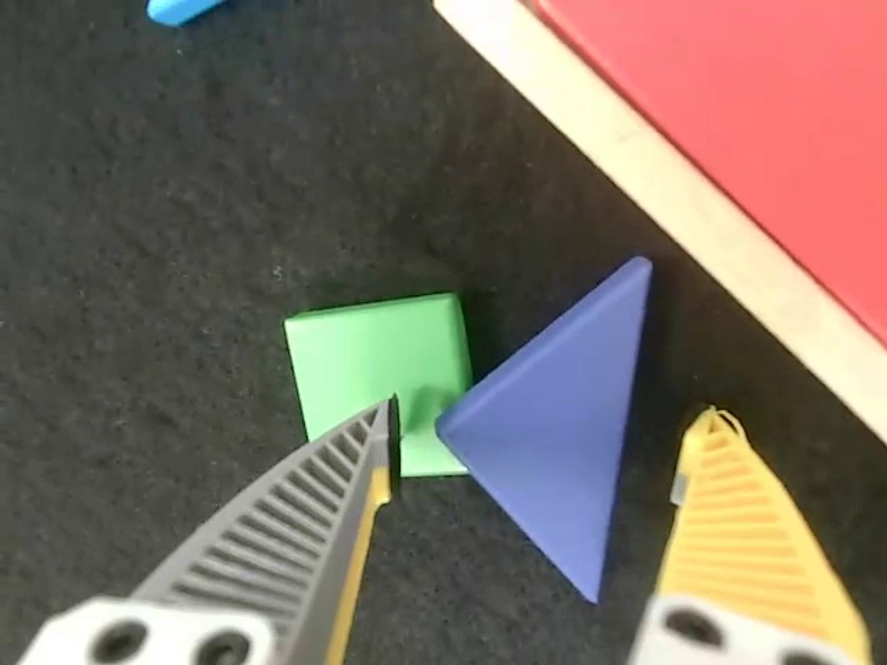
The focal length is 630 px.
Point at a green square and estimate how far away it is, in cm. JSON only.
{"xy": [374, 371], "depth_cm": 12.1}
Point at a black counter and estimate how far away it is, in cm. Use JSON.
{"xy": [168, 208], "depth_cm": 14.0}
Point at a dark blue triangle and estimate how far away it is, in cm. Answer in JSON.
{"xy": [560, 409], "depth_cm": 10.9}
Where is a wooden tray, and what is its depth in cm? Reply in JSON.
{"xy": [652, 165], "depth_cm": 10.3}
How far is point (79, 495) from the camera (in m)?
0.168
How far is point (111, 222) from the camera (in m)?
0.145
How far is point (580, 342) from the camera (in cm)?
10.7
